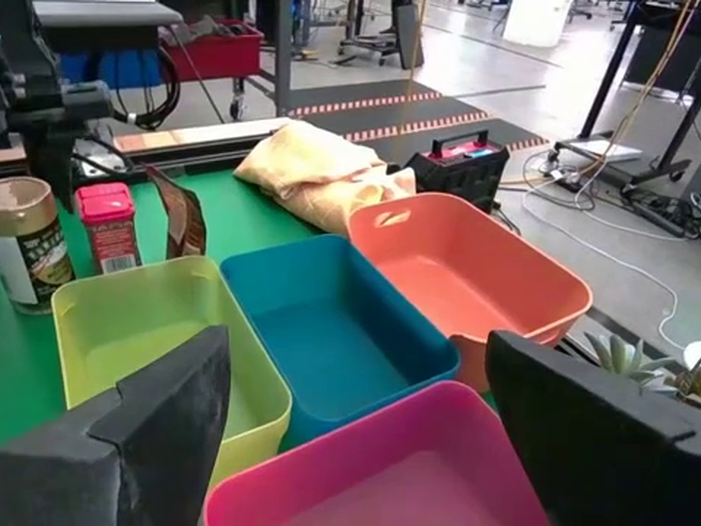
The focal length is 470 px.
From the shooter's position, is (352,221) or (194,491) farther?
(352,221)

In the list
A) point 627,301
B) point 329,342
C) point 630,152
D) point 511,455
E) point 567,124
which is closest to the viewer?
point 511,455

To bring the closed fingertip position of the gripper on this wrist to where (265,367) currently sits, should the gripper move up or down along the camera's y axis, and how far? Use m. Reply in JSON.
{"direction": "down", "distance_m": 0.053}

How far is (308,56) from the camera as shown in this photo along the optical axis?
191.37 inches

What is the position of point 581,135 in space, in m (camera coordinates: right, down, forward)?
(1.609, -0.892, 3.439)

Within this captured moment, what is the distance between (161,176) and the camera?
1.376ft

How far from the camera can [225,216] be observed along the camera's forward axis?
593mm

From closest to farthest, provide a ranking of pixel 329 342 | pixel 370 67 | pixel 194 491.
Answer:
pixel 194 491, pixel 329 342, pixel 370 67

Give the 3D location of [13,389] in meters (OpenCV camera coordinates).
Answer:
(-0.261, 0.098, 0.350)

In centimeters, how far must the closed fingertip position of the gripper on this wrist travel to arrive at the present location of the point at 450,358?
25.9

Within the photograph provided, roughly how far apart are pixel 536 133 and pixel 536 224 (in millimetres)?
1363

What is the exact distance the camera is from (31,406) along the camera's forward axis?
0.341m

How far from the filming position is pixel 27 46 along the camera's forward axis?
472mm

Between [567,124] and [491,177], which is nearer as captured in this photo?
[491,177]

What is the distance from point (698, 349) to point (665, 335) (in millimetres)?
124

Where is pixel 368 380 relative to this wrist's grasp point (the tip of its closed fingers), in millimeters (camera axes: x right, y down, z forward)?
(12, 80, 292)

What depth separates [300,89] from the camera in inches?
154.04

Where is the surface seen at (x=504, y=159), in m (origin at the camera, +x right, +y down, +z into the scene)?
(0.722, -0.486, 2.306)

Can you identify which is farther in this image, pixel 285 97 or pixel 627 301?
pixel 285 97

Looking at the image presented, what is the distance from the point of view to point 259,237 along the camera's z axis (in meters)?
0.566

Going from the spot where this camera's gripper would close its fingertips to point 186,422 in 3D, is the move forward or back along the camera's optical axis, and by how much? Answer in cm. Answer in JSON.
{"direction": "back", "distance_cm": 3.1}

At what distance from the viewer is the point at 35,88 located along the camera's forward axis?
0.342m

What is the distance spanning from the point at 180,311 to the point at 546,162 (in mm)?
3260

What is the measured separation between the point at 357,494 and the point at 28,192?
1.140ft

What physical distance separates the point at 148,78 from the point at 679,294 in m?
2.588

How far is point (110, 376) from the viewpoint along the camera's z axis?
370 mm

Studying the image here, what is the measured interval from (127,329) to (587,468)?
0.394 metres
